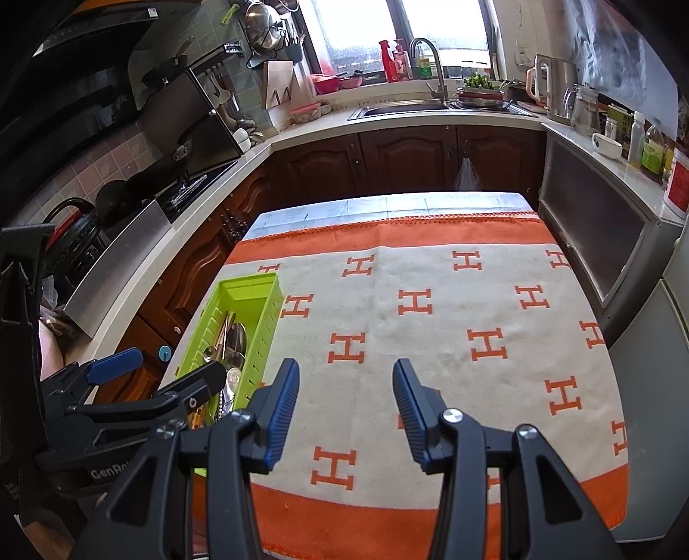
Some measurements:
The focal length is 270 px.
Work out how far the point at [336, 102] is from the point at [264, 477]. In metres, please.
1.551
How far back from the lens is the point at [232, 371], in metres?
0.303
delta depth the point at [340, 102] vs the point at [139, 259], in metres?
0.690
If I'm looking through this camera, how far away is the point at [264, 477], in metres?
0.230
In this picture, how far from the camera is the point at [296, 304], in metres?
0.397
